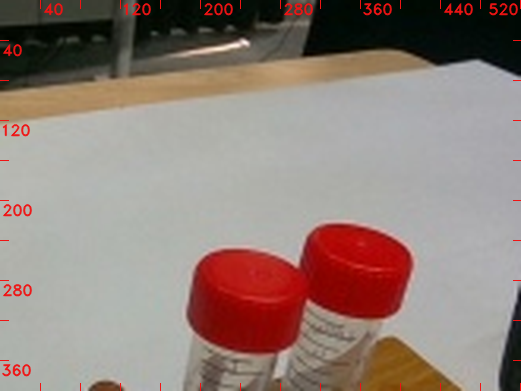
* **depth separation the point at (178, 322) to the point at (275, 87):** 339 mm
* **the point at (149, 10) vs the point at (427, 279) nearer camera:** The point at (427, 279)
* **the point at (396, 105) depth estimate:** 604 mm
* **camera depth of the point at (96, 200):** 386 mm
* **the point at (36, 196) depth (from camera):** 377 mm
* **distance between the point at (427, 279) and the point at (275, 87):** 309 mm
